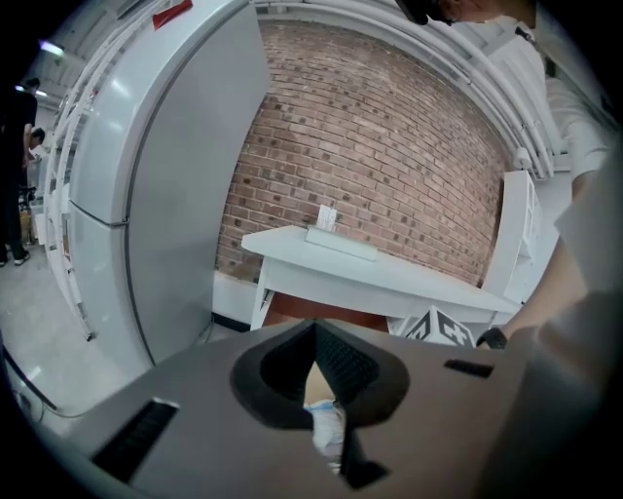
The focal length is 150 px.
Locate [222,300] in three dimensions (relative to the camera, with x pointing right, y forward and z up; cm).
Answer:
(-55.3, 80.2, -32.1)

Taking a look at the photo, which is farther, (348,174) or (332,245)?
(348,174)

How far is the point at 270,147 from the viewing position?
667 millimetres

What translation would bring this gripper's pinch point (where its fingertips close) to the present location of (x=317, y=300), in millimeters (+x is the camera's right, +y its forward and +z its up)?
(2, 138, -37)

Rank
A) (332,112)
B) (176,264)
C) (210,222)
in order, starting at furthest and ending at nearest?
(332,112) > (210,222) > (176,264)

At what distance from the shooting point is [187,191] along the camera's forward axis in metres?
0.38

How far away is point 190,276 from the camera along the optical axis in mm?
515

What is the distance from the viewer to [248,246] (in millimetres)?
181

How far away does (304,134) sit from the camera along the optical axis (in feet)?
2.17

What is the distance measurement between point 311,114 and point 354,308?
0.93m

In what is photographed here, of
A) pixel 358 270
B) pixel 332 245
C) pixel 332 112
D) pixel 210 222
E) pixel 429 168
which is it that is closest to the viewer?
pixel 358 270

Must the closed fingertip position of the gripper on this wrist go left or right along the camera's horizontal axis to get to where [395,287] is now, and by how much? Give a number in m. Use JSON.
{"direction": "right", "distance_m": 0.114}

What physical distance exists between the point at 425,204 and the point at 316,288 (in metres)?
0.94

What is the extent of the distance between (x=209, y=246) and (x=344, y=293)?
668 mm

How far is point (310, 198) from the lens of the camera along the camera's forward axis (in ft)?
2.40

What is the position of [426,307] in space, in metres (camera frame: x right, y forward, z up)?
(0.251, 0.260, -0.128)

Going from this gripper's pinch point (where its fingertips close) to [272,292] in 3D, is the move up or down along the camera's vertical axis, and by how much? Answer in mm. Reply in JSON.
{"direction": "down", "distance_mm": 38}

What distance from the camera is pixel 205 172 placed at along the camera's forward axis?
0.44 metres

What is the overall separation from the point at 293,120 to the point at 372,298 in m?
0.90

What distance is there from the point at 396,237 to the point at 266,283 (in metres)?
0.81

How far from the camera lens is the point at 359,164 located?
70.6 cm

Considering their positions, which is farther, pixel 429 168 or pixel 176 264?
pixel 429 168

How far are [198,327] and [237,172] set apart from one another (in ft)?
2.86

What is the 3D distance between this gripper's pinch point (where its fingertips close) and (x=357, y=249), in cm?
22.8

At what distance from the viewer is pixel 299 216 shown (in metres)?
0.75

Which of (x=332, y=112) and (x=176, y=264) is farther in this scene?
(x=332, y=112)

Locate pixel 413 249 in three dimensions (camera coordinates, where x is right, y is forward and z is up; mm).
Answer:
(635, 815, -7)
